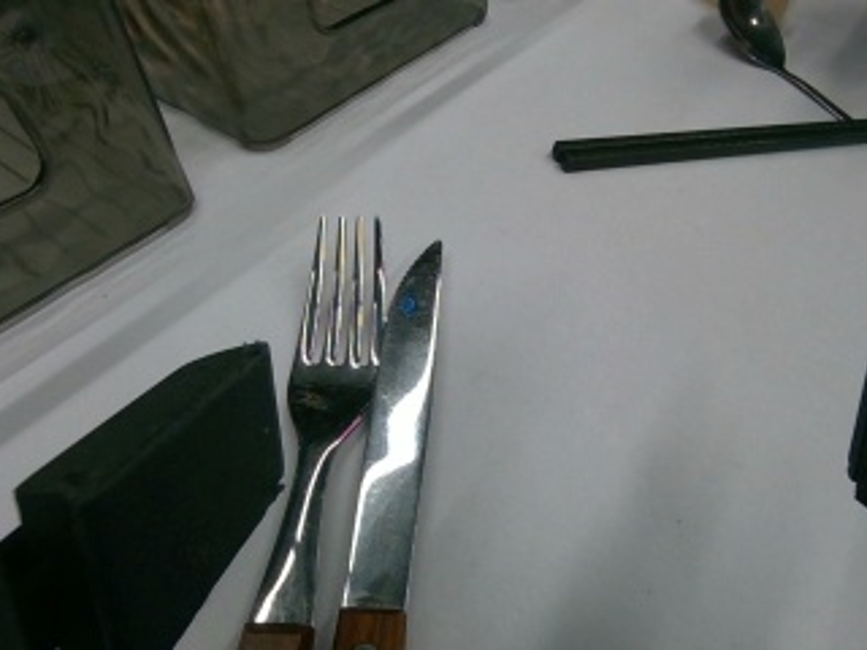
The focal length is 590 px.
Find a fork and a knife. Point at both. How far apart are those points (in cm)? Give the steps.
Fork: at (334, 358), depth ≈ 15.8 cm
Knife: at (369, 618), depth ≈ 11.5 cm
Difference across the image ≈ 5.3 cm
Depth difference = 15.8 − 11.5 = 4.3 cm
Total distance = √(difference across the image² + depth difference²) = √(5.3² + 4.3²) = 6.8 cm
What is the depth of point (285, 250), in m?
0.185
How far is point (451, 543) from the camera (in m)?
0.133
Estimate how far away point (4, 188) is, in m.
0.141
